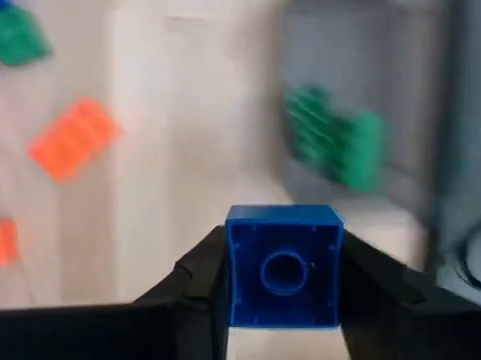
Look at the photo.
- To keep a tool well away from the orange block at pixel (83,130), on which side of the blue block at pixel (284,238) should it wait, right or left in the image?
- right
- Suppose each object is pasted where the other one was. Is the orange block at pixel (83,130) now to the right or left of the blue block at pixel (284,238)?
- right
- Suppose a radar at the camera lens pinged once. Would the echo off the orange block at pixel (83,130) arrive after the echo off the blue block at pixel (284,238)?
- yes
